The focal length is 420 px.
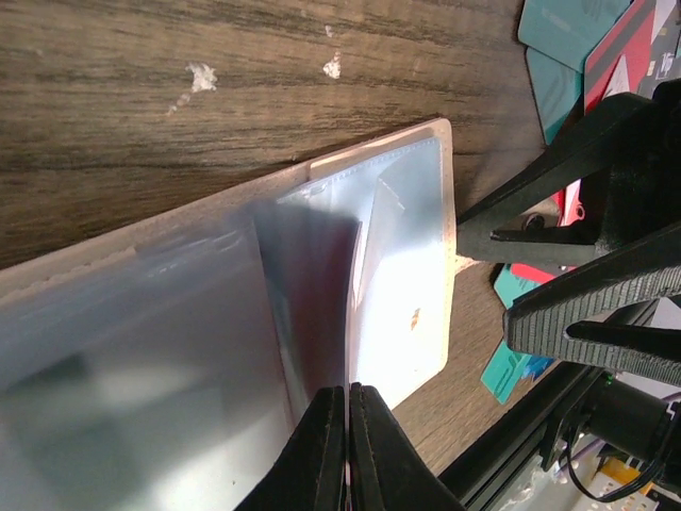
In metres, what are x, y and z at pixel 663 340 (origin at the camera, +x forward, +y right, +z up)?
(0.117, 0.091, -0.023)

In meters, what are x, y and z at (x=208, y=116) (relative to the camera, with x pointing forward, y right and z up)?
(0.082, -0.027, 0.028)

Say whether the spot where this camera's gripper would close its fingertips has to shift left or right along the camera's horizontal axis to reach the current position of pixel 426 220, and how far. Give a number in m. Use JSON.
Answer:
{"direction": "right", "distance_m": 0.026}

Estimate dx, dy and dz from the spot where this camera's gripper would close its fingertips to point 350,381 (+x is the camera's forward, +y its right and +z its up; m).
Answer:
(0.039, 0.001, -0.005)

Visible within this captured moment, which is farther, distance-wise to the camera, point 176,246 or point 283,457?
point 176,246

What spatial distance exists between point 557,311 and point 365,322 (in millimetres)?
55

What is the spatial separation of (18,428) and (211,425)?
39mm

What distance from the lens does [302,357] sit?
11.5cm

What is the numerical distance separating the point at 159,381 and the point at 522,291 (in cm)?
19.0

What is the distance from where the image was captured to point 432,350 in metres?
0.167

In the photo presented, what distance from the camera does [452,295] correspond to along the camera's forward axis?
176 mm

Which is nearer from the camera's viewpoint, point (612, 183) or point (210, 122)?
point (210, 122)

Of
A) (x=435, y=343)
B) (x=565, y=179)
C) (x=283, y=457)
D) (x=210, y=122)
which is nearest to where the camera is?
(x=283, y=457)

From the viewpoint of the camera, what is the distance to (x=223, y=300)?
0.304ft

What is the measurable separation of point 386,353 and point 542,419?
280mm

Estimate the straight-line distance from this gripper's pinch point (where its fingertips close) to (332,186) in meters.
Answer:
0.055

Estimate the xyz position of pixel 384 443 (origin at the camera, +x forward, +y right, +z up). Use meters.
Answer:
(0.065, 0.006, -0.029)

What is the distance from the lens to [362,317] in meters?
0.130

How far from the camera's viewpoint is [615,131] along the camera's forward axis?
13.6 centimetres

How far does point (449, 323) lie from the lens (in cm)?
18.2

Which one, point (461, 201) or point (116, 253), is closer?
point (116, 253)

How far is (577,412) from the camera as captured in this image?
0.396 metres

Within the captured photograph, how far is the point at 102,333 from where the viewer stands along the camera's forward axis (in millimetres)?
76

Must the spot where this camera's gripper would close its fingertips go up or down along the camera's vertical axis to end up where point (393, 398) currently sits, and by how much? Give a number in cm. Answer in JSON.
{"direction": "down", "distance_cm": 1.8}

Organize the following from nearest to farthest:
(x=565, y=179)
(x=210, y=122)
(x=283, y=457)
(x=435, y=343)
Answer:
(x=283, y=457) < (x=210, y=122) < (x=565, y=179) < (x=435, y=343)

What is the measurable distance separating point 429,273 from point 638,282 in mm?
64

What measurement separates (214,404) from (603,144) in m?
0.144
